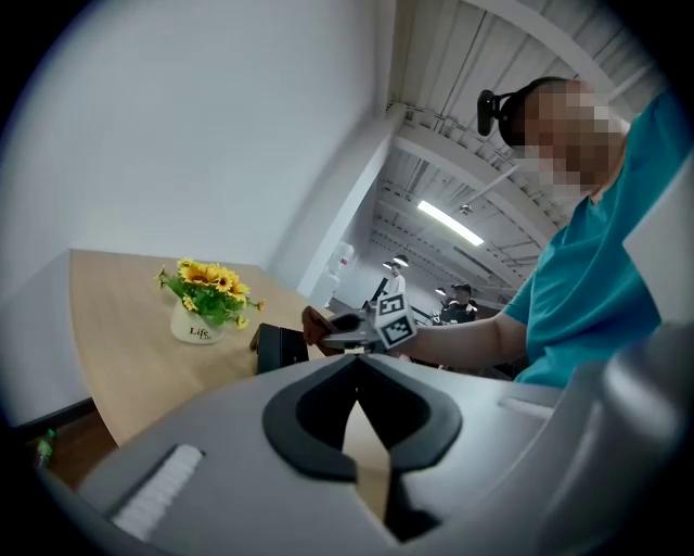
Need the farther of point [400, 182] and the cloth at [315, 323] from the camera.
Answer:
Point [400, 182].
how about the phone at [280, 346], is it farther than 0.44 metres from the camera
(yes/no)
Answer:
No.
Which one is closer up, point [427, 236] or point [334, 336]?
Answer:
Point [334, 336].
